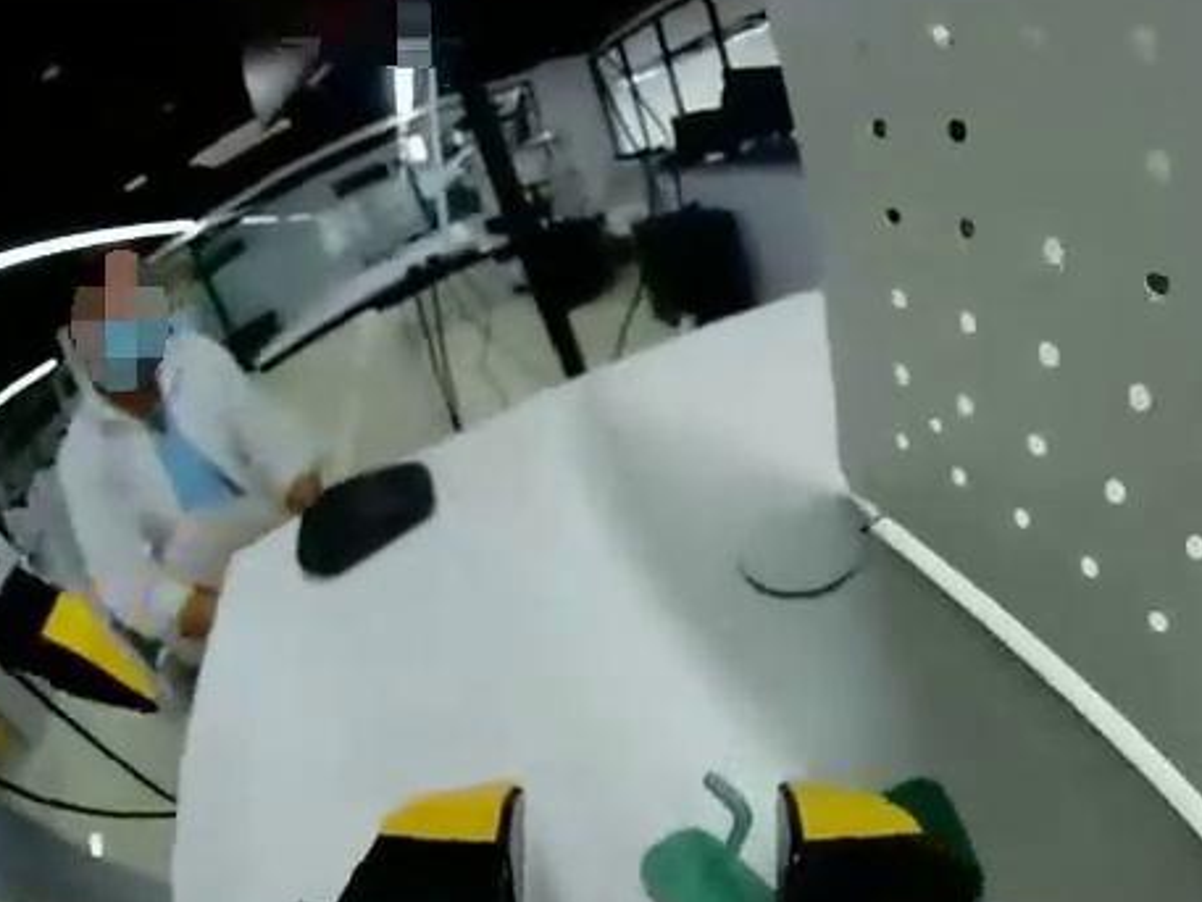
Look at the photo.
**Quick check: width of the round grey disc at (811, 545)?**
5.0 centimetres.

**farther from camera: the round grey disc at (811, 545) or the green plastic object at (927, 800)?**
The round grey disc.

